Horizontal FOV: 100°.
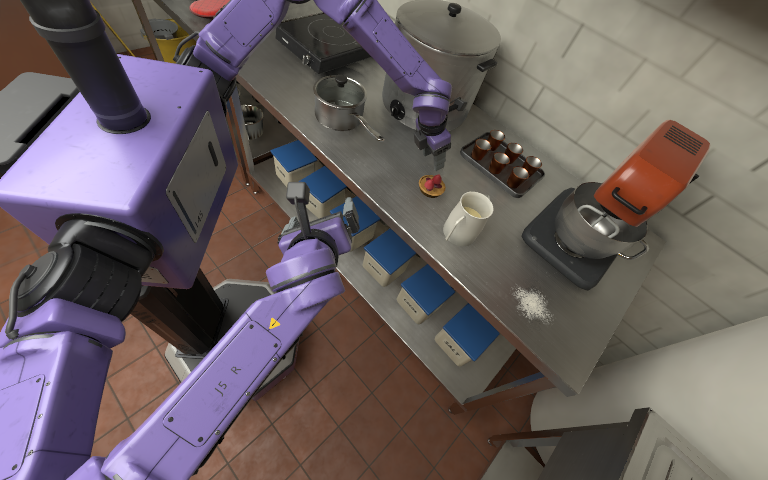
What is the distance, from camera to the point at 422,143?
79.9cm

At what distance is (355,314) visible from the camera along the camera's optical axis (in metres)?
1.711

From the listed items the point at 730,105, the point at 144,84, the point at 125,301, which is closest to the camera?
the point at 125,301

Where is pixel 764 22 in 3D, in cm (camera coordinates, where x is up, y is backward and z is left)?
(48.8, -73.1, -85.5)

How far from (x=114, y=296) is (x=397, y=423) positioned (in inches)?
53.59

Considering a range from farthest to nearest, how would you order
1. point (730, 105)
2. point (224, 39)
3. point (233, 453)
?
1. point (233, 453)
2. point (730, 105)
3. point (224, 39)

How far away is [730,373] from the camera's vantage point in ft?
2.614

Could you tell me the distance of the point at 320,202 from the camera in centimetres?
162.1

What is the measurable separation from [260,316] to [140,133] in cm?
36.3

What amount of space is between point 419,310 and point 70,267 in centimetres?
119.4

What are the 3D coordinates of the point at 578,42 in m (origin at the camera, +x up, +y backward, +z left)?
(0.603, -0.994, -0.594)

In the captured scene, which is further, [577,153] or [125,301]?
[577,153]

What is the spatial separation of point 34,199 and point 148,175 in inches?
4.82

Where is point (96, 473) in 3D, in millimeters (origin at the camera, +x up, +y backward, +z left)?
(-189, -263, 232)

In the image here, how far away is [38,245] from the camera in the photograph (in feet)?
5.325

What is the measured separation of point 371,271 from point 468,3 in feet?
3.747

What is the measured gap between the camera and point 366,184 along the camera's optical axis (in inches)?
39.71

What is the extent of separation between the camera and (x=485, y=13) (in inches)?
44.98

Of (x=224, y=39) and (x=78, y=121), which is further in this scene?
(x=224, y=39)

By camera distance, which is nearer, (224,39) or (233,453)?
(224,39)

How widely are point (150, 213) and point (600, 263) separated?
3.554ft

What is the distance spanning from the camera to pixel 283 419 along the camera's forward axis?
1.403m

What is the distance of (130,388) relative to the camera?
4.492 feet
